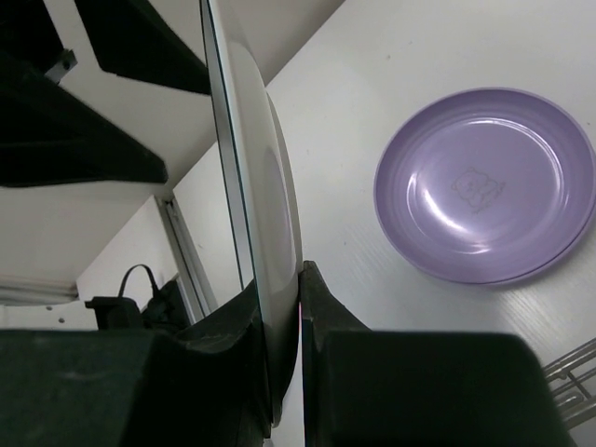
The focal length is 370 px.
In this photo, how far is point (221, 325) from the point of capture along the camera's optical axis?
0.08 meters

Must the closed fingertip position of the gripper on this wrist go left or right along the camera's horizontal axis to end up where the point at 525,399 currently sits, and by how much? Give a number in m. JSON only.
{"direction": "right", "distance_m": 0.025}

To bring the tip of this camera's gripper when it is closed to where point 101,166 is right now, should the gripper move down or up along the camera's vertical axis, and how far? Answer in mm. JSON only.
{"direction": "up", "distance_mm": 45}

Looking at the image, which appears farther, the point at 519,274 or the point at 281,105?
the point at 281,105

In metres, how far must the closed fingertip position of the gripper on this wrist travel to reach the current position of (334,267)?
0.30

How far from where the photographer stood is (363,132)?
0.48 meters

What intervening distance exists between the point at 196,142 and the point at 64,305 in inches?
13.89

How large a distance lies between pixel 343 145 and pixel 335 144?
13 mm

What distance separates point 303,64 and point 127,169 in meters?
0.48

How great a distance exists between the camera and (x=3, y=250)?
2.096 feet

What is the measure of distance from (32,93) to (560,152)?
0.39m

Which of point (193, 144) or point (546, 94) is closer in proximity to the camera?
point (546, 94)

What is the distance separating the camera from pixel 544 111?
34.3 cm

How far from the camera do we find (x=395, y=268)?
406 mm

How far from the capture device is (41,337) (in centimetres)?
3.4

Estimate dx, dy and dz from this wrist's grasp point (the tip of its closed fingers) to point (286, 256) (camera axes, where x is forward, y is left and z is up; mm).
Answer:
(-40, 0, 9)

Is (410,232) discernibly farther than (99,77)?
No

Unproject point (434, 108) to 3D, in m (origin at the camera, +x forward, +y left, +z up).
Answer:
(0.399, -0.141, 0.123)

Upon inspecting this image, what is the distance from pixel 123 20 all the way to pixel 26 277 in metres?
0.71

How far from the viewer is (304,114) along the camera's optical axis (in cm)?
55.3

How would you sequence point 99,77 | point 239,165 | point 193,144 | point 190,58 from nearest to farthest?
1. point 239,165
2. point 190,58
3. point 99,77
4. point 193,144

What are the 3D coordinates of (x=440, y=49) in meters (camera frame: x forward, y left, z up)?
(0.455, -0.168, 0.215)

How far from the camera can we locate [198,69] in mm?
212

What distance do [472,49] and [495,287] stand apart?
280mm

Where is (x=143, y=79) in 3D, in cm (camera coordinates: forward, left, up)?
(22.2, 9.9, 8.7)

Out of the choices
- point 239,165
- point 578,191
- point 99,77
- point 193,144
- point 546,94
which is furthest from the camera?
point 193,144

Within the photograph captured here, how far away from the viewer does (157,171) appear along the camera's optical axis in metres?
0.17
